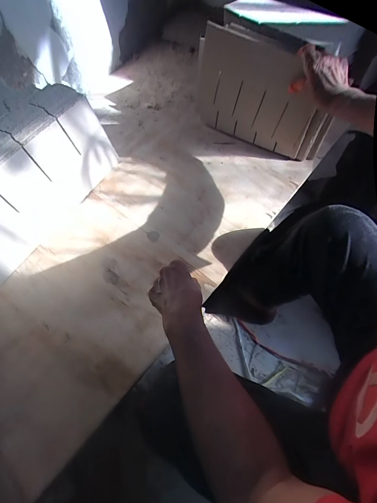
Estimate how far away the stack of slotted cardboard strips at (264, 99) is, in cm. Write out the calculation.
Endpoints: (198, 67), (332, 121)
True size: about 33.3 cm
Apparent size = sqrt((332 - 198)^2 + (121 - 67)^2) = 144 px
Focal length: about 280 px
Depth = focal length * true size / apparent size = 280 * 33.3 / 144 = 64.8 cm
